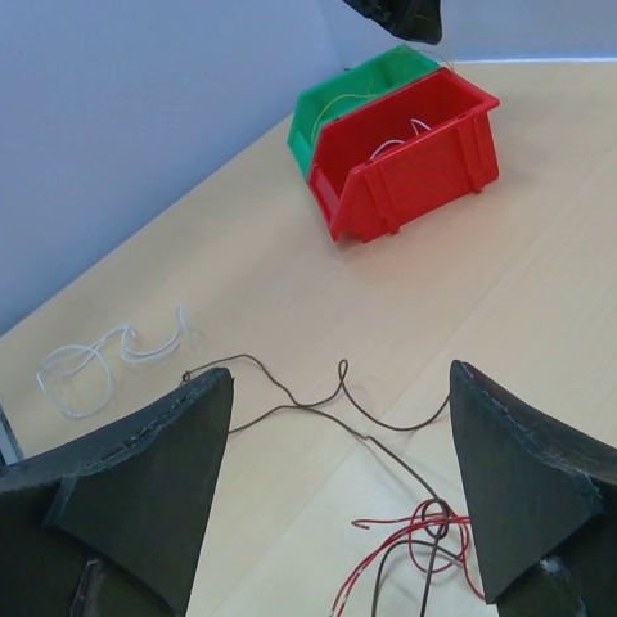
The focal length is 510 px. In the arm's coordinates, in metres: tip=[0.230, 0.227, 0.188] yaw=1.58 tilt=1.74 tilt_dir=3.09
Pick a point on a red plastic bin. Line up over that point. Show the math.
Red plastic bin: pixel (368, 196)
Where the gripper would land: (462, 592)
Gap right in the picture ≈ -0.017 m
Gap up in the picture ≈ 0.300 m
Picture right, in the arm's axes = (cos(yaw), sin(yaw)) = (cos(1.58), sin(1.58)) = (-0.009, 1.000)
Picture up, in the arm's axes = (-sin(yaw), cos(yaw)) = (-1.000, -0.009)
Move = gap right · picture right + gap up · picture up = -0.017 · (-0.009, 1.000) + 0.300 · (-1.000, -0.009) = (-0.300, -0.020) m
Goal = tip + move = (0.230, 0.227) + (-0.300, -0.020) = (-0.070, 0.207) m
Length of the move = √((-0.300)² + (-0.020)²) = 0.301 m
Already lined up (within 0.02 m)? 0.301 ≥ 0.02, so no
